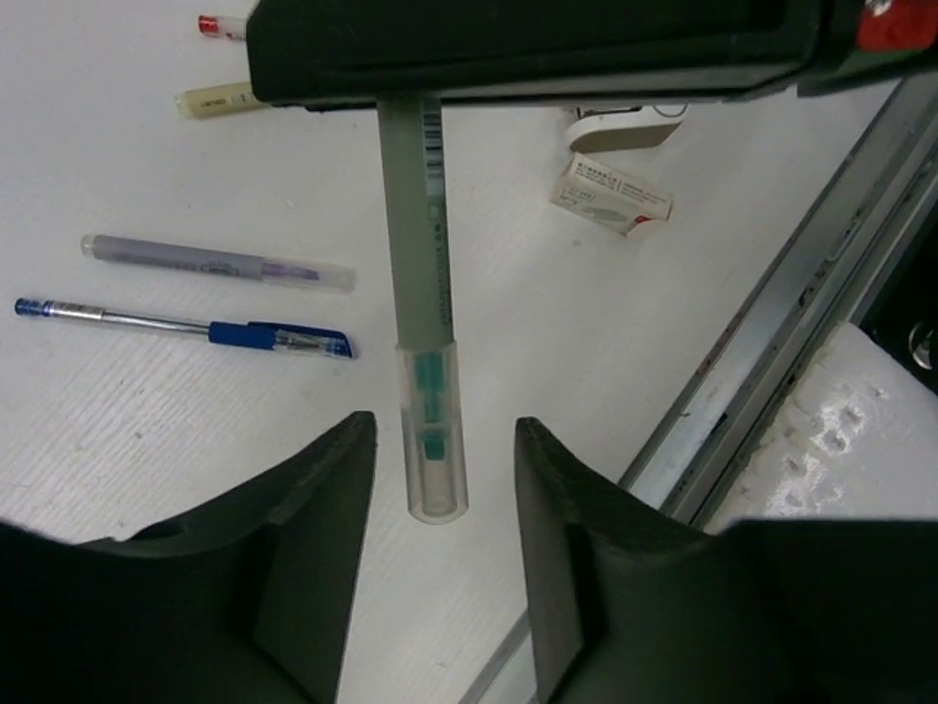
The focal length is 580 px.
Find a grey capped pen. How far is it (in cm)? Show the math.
Pixel: (220, 264)
Edge pixels: (80, 245), (355, 281)
Apparent span = √((355 - 80)² + (281 - 245)²) = 277 px
Actual span ≈ 12.3 cm
Depth = focal length · actual span / apparent span = 580 · 12.3 / 277 = 25.8 cm
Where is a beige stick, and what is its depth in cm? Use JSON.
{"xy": [220, 100], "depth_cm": 27.3}
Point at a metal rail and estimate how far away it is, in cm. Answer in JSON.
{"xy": [762, 352], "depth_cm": 32.2}
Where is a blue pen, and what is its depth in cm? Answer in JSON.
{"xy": [191, 329], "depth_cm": 26.3}
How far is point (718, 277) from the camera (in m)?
0.31
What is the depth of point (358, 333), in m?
0.28
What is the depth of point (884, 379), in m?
0.32
